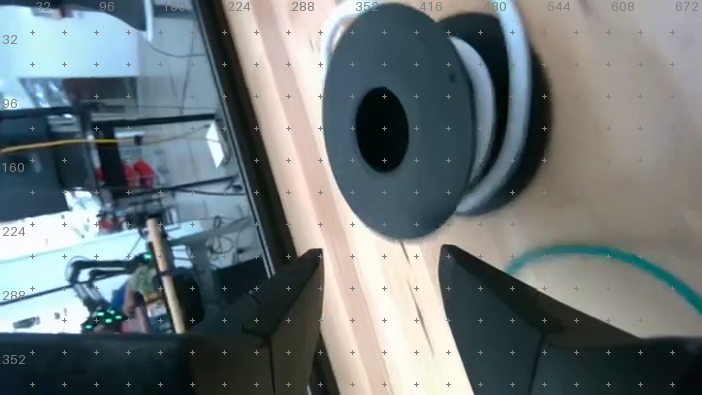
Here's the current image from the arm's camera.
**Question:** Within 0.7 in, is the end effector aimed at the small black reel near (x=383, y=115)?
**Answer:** No

